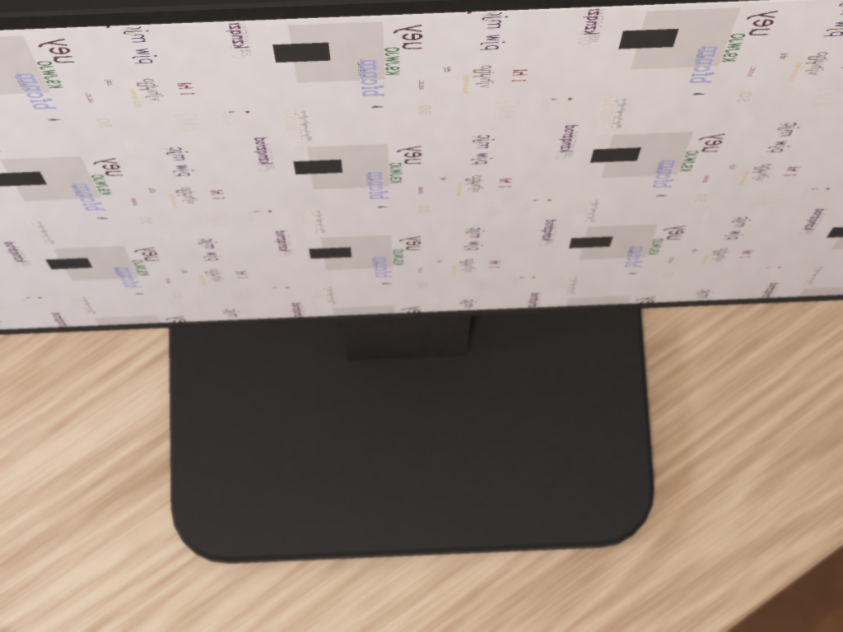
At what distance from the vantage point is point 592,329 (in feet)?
3.077

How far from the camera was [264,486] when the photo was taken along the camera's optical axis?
0.919 m

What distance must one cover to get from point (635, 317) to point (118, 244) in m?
0.308

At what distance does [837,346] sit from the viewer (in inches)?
37.26

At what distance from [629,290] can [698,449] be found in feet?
0.519

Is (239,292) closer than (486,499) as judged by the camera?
Yes

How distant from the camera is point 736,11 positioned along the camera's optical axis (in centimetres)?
53.6

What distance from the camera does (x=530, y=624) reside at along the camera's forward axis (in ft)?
2.995

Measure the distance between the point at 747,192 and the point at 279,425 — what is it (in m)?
0.312

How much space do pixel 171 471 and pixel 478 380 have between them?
14.6 cm

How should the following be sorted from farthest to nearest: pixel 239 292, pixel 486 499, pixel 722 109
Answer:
pixel 486 499, pixel 239 292, pixel 722 109

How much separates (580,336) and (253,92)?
1.270 ft

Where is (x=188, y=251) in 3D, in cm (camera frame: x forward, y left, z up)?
(72.3, 8.3, 2.3)

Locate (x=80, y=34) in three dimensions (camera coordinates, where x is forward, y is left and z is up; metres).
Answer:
(0.532, 0.090, 0.074)

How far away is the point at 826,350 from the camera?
94.6 cm

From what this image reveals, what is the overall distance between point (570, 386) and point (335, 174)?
1.009 ft

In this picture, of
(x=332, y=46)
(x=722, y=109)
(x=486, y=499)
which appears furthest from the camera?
(x=486, y=499)

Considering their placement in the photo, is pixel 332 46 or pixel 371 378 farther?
pixel 371 378

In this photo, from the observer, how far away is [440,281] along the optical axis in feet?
2.541

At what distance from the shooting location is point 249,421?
926 millimetres

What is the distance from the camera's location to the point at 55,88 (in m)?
0.568

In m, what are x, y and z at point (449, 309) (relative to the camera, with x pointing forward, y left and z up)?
(0.816, -0.011, 0.002)
